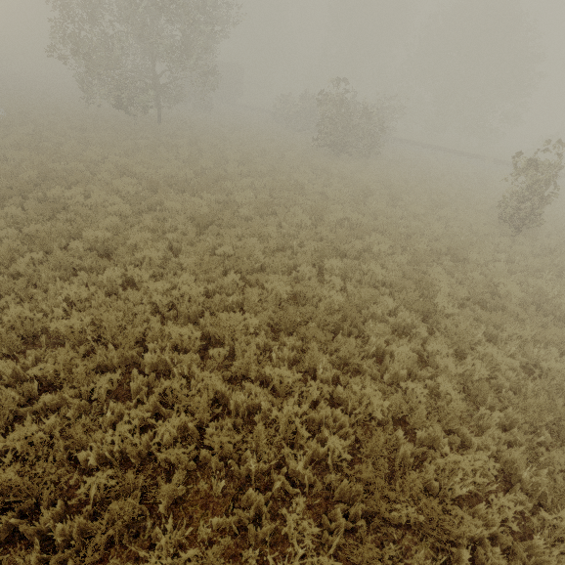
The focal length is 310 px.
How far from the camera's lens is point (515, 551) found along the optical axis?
3.61 m

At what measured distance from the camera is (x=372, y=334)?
21.0 ft

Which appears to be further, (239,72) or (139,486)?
(239,72)

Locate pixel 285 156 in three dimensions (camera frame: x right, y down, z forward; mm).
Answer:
(204, -8149, 20396)

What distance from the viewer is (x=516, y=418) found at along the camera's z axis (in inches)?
200

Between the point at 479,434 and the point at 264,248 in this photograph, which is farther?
the point at 264,248

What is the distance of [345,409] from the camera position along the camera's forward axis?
510cm

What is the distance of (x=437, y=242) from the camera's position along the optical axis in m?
10.1

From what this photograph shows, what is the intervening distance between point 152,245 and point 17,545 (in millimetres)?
5854

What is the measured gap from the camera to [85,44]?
1846cm

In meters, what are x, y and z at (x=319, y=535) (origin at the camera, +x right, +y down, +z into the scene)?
(0.43, 2.97, 3.65)

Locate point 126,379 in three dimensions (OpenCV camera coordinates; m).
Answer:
(-2.58, 1.61, 5.12)

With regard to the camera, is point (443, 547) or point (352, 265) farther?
point (352, 265)

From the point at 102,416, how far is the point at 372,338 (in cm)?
479

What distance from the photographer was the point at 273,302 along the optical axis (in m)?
7.08

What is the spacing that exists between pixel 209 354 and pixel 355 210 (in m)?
9.57

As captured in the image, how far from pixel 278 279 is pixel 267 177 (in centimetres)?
938

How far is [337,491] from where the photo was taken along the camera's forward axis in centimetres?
389

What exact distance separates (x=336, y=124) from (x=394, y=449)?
21353 mm

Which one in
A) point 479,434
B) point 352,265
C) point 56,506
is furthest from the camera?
point 352,265

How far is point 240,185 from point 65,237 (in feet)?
24.7

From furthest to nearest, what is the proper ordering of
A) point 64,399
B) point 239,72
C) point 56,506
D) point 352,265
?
point 239,72 → point 352,265 → point 64,399 → point 56,506
